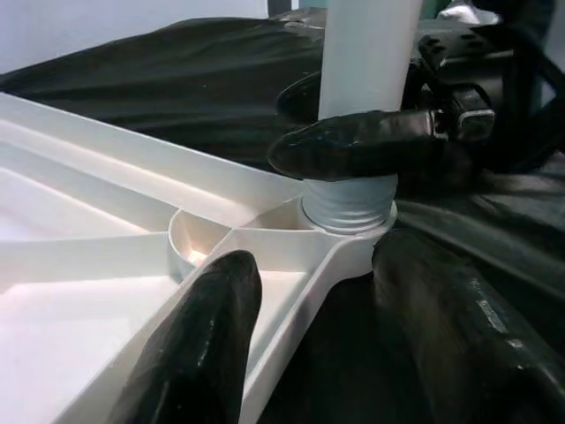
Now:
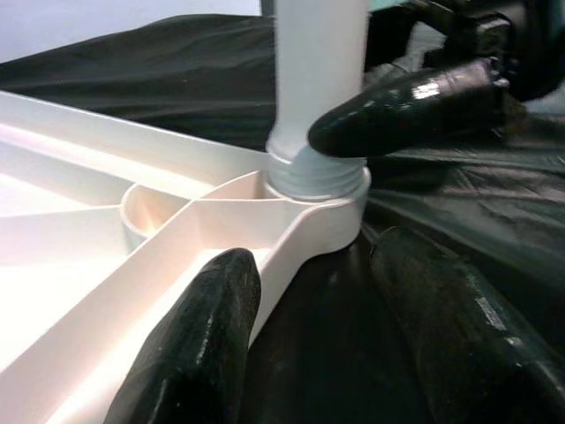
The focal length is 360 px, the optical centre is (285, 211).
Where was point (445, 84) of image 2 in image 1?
moved
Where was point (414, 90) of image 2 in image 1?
moved
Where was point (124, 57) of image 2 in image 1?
[142, 62]
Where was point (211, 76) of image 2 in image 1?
[230, 83]
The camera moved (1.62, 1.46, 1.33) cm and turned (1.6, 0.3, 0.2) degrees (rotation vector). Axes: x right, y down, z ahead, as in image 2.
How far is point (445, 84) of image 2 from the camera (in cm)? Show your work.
Match in image 1: it moved, so can't triangulate
Estimated depth ≈ 12.3 cm
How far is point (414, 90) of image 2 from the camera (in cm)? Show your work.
Match in image 1: it moved, so can't triangulate
Estimated depth ≈ 12.2 cm
